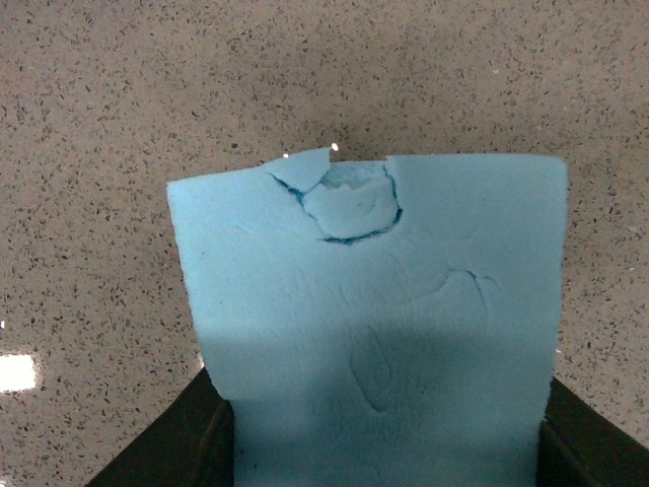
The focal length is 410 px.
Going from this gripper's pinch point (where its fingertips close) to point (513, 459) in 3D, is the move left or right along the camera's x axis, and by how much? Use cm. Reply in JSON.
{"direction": "right", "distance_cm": 2.3}

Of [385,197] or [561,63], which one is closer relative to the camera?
[385,197]

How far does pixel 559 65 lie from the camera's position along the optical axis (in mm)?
203

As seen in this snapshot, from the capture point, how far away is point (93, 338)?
19.1 cm

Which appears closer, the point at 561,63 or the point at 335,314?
the point at 335,314

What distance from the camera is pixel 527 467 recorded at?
2.70 inches

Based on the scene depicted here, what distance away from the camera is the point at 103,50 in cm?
19.5

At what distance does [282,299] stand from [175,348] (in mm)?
147

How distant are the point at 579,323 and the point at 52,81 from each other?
0.931 ft

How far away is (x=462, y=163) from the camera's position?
2.52 inches

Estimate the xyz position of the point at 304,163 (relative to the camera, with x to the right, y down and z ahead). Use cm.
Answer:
(-0.3, -1.4, 6.5)

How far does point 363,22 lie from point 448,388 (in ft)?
0.626

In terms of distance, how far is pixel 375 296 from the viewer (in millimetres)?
65

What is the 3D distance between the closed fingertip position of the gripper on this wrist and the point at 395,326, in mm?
37

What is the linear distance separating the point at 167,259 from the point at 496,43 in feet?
0.640

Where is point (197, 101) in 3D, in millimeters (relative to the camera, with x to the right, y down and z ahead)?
(-62, -72, 196)

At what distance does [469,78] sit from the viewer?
0.201 metres

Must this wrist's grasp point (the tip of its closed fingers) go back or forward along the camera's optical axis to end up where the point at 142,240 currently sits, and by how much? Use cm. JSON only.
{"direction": "forward", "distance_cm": 9.1}

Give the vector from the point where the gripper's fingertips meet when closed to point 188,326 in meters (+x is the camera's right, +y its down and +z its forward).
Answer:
(-0.075, 0.018, 0.091)

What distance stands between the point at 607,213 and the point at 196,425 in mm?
218

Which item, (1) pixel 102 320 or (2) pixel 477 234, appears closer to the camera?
(2) pixel 477 234

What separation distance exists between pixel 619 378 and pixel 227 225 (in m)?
0.220

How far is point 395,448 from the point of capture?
6.8cm

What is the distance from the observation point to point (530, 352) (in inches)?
2.59

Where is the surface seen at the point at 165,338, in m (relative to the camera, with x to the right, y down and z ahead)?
(-0.075, 0.042, 0.192)
